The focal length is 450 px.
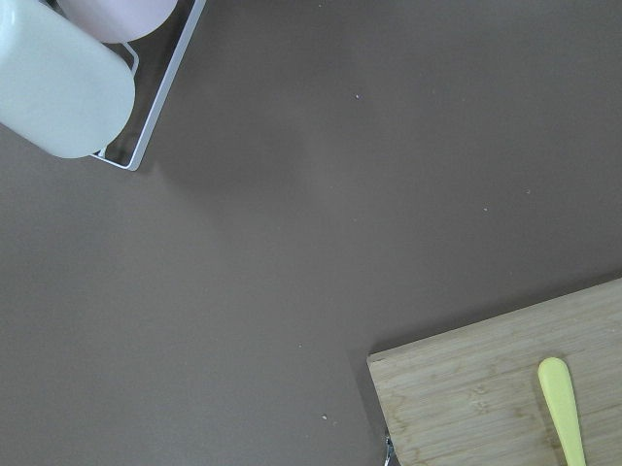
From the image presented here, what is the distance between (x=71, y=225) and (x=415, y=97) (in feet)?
0.969

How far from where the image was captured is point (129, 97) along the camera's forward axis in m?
0.274

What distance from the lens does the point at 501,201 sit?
0.351 m

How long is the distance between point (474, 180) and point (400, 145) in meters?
0.063

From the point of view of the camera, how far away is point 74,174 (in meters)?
0.369

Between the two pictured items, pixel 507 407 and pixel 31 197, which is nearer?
pixel 507 407

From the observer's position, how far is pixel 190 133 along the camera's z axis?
364 millimetres

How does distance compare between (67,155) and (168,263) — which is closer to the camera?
(67,155)

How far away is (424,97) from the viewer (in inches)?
13.94

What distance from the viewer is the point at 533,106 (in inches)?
13.77

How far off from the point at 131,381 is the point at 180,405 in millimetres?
44

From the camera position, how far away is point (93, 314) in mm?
368

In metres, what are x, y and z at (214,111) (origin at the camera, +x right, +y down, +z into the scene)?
(-0.078, -0.100, 0.363)

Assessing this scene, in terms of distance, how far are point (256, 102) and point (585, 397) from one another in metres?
0.336

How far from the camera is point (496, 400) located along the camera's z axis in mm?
336

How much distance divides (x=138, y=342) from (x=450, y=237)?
10.35 inches

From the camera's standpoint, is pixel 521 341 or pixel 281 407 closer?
pixel 521 341

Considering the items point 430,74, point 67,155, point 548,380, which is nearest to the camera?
point 67,155

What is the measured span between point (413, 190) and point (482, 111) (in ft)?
0.267

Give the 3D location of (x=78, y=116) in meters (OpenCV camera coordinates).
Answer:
(-0.127, -0.065, 0.247)

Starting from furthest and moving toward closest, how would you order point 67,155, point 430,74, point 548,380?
point 430,74 > point 548,380 > point 67,155

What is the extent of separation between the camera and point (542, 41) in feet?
1.146

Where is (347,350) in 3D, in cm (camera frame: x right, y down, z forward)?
(2.8, 9.1, 35.7)
